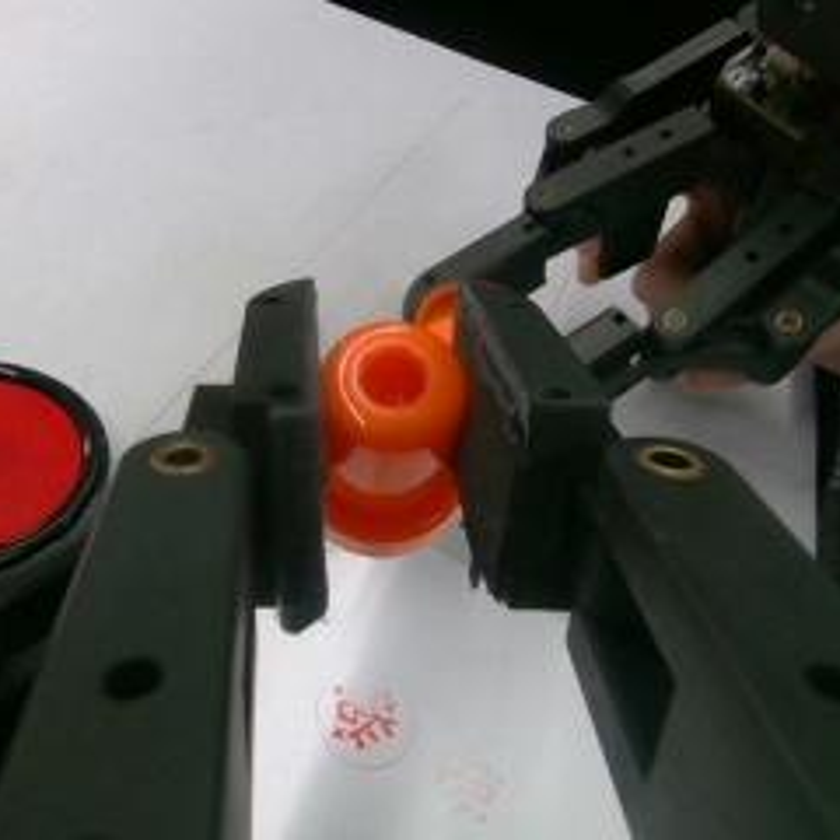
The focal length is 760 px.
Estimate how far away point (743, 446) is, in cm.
27.3
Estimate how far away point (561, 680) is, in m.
0.194
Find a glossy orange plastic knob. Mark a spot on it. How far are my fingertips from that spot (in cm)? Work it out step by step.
Where the fingertips would meet: at (366, 387), depth: about 10.8 cm
Glossy orange plastic knob: at (390, 369), depth: about 10.3 cm
Forward = object depth - fingertip depth = 10.3 - 10.8 = -0.5 cm
Right of the fingertips: about 0.3 cm
Down from the fingertips: about -0.2 cm
Straight-line distance = sqrt(forward^2 + right^2 + down^2) = sqrt((-0.5)^2 + 0.3^2 + (-0.2)^2) = 0.6 cm
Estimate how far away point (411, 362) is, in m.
0.102
